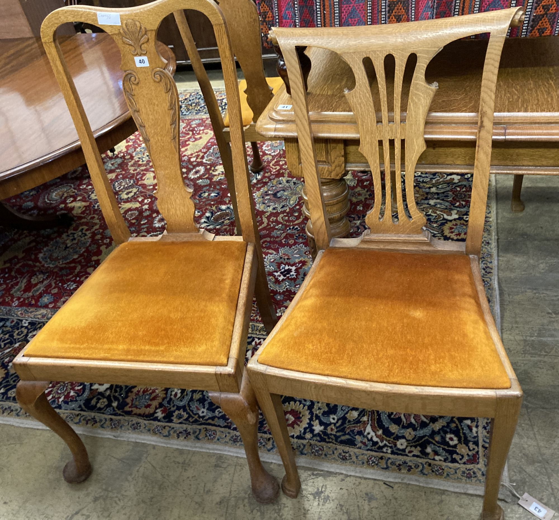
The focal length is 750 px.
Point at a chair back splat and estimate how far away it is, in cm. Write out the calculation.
Position in the image: (396, 112)
Edges: (381, 234), (406, 25)
Apparent span = sqrt((406 - 381)**2 + (234 - 25)**2) = 210 px
Actual span ~ 41.6 cm
Distance from the camera = focal length * actual span / apparent span = 750 * 41.6 / 210 = 148.6 cm
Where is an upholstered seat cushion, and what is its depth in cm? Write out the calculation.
Position in the image: (390, 323)
Edges: (287, 317), (488, 330)
Apparent span = sqrt((488 - 287)**2 + (330 - 317)**2) = 201 px
Actual span ~ 38.6 cm
Distance from the camera = focal length * actual span / apparent span = 750 * 38.6 / 201 = 144.0 cm
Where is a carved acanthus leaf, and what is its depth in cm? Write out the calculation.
Position in the image: (133, 104)
Edges: (125, 71), (148, 152)
Apparent span = sqrt((148 - 125)**2 + (152 - 71)**2) = 84 px
Actual span ~ 18.0 cm
Distance from the camera = focal length * actual span / apparent span = 750 * 18.0 / 84 = 160.7 cm
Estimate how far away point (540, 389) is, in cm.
174.5
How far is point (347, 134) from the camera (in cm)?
154.8
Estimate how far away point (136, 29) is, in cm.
151.6
